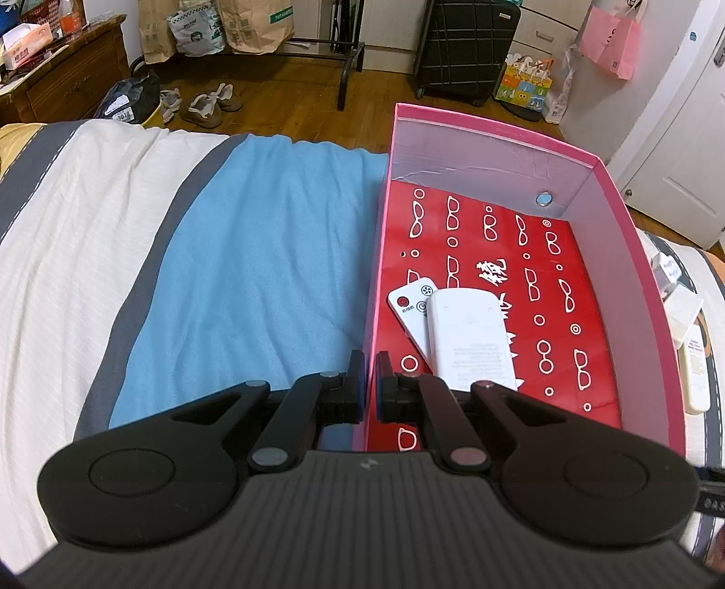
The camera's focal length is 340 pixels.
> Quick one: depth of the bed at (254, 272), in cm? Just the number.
27.9
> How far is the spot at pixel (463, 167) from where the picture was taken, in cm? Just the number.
30.0
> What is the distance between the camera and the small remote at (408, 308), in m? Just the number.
0.251
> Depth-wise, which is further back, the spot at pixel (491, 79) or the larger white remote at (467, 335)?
spot at pixel (491, 79)
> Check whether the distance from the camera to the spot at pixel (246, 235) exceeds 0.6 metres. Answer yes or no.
no
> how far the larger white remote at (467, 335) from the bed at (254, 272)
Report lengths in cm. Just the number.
17.9
